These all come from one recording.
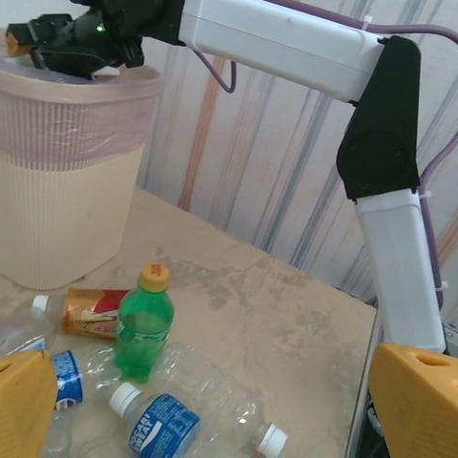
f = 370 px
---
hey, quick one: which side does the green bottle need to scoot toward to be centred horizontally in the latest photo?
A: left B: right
B

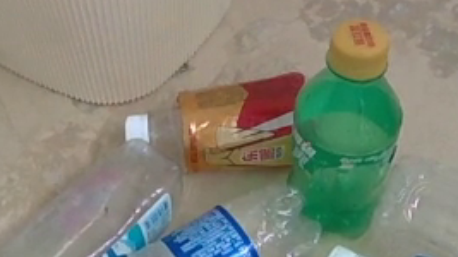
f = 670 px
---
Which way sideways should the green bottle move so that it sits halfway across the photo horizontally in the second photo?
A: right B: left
B

